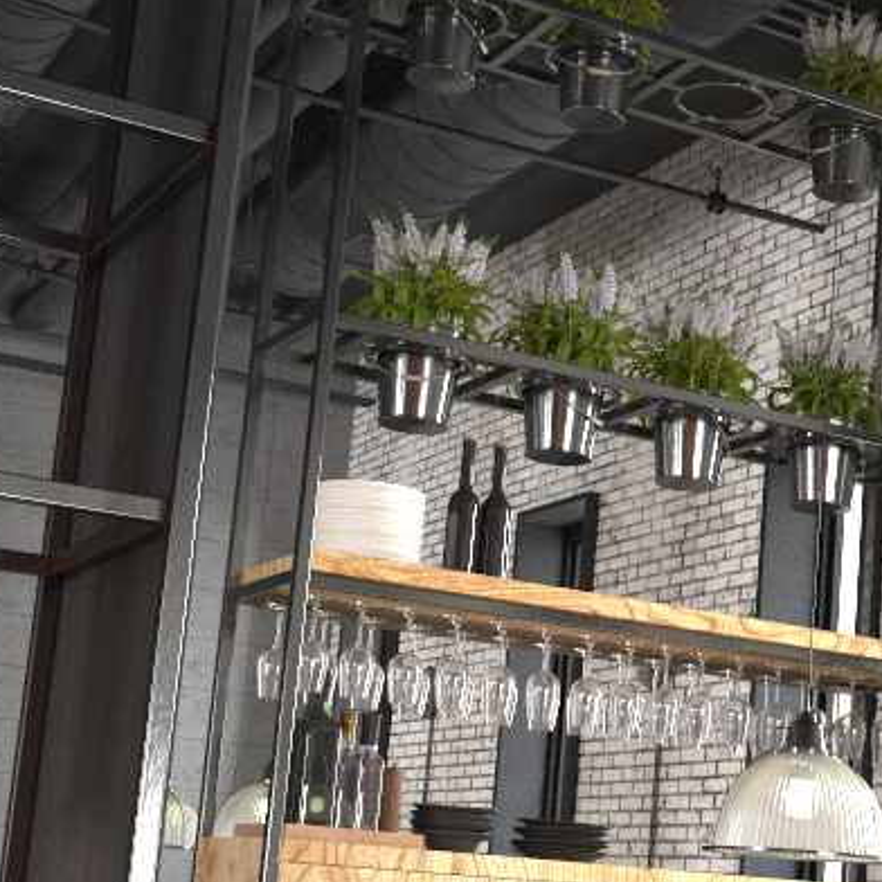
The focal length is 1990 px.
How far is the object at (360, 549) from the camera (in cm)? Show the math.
Edge pixels: (316, 549), (421, 552)
Real size ≈ 30.6 cm
Apparent size = √((421 − 316)² + (552 − 549)²) = 105 px
Distance from the camera = focal length × real size / apparent size = 1990 × 30.6 / 105 = 579.9 cm
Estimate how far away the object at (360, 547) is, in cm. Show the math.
Edge pixels: (313, 546), (421, 551)
Real size ≈ 31.5 cm
Apparent size = √((421 − 313)² + (551 − 546)²) = 108 px
Distance from the camera = focal length × real size / apparent size = 1990 × 31.5 / 108 = 580.4 cm
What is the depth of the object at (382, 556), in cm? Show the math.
Edge pixels: (315, 549), (420, 559)
Real size ≈ 30.8 cm
Apparent size = √((420 − 315)² + (559 − 549)²) = 105 px
Distance from the camera = focal length × real size / apparent size = 1990 × 30.8 / 105 = 583.7 cm
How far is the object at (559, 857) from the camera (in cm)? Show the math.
Edge pixels: (515, 854), (605, 855)
Real size ≈ 27.3 cm
Apparent size = √((605 − 515)² + (855 − 854)²) = 90 px
Distance from the camera = focal length × real size / apparent size = 1990 × 27.3 / 90 = 603.6 cm
